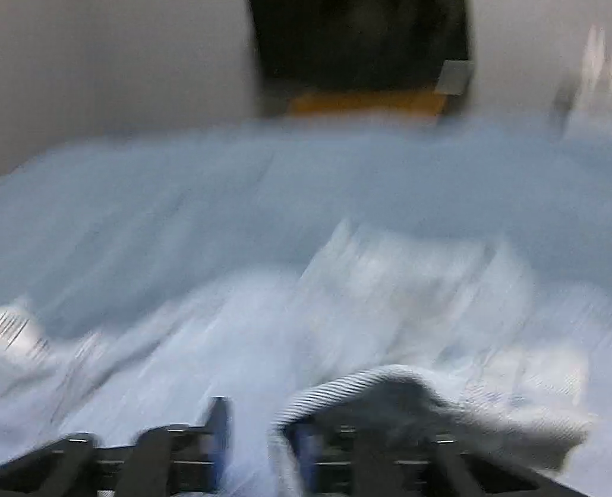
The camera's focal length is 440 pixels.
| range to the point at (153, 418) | 31.5 cm |
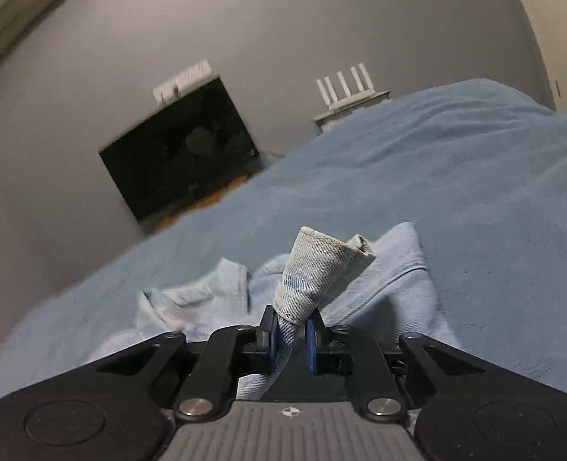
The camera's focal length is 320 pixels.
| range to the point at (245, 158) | 154.4 cm |
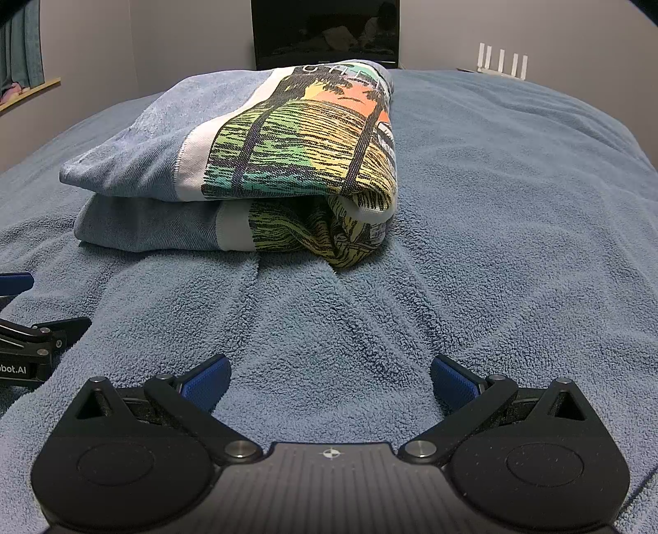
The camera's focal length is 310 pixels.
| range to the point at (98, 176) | 15.5 cm |
